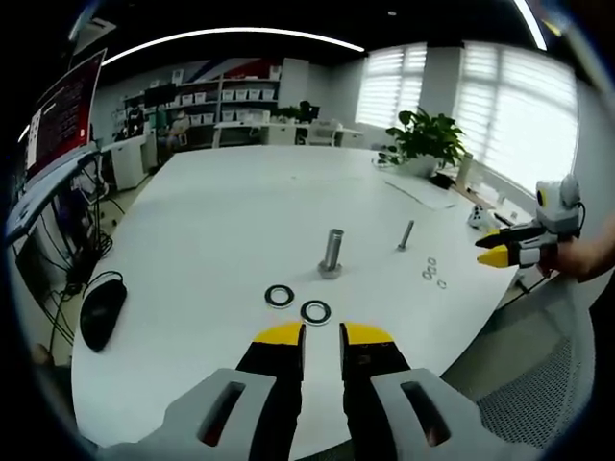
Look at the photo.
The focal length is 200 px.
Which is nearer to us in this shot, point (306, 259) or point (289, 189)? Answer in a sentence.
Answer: Of point (289, 189) and point (306, 259), the one nearer the lens is point (306, 259).
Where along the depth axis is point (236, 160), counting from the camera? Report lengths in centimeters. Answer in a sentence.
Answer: Seen from the camera, point (236, 160) lies at a depth of 73.3 cm.
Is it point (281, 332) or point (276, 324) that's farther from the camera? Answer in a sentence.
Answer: Seen from the camera, of point (281, 332) and point (276, 324) the further one is point (276, 324).
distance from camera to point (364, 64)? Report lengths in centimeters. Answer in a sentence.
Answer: The camera sees point (364, 64) at a depth of 317.8 cm.
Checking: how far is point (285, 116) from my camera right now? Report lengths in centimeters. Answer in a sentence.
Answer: The camera is separated from point (285, 116) by 303.1 cm.
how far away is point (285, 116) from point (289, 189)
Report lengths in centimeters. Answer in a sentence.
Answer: The vector from point (289, 189) to point (285, 116) has a length of 316.1 cm.
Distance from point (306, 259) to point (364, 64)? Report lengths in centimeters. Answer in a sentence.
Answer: The estimated distance from point (306, 259) to point (364, 64) is 478.0 cm.
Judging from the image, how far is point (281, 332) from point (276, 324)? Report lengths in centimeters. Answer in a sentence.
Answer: The real-world distance between point (281, 332) and point (276, 324) is approximately 13.0 cm.
